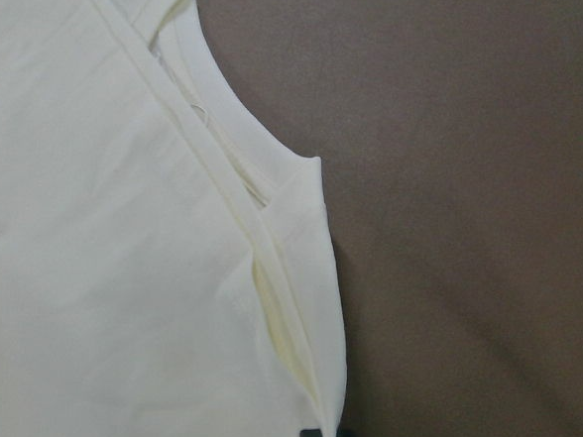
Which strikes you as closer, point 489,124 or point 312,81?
point 489,124

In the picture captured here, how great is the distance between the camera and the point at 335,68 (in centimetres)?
25.3

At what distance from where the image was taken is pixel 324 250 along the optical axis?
0.215 meters

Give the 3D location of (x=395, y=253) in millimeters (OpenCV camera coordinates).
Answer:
(48, 16, 215)

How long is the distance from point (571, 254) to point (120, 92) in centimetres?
25.5

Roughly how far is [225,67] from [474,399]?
8.46 inches

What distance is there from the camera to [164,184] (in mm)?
249

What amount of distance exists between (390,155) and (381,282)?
0.065 m

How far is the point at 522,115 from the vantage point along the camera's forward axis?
222 millimetres

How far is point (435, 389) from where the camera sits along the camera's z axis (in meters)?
0.194

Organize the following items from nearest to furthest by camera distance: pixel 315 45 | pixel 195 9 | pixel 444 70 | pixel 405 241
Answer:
pixel 405 241 → pixel 444 70 → pixel 315 45 → pixel 195 9

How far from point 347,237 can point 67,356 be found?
0.150m

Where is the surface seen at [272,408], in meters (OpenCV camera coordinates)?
(-0.008, 0.083, 0.202)

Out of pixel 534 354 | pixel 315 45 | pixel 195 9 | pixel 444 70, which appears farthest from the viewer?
pixel 195 9

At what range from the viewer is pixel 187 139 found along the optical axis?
255mm

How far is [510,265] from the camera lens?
0.203m

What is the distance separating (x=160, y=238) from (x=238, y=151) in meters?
0.062

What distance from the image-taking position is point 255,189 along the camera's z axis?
238 millimetres

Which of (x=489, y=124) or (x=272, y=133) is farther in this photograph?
(x=272, y=133)

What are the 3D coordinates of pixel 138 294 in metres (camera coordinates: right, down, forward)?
(-0.077, 0.038, 0.231)

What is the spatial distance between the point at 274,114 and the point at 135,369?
14.8cm

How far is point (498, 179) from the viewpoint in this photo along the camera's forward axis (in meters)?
0.215

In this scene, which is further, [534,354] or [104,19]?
[104,19]
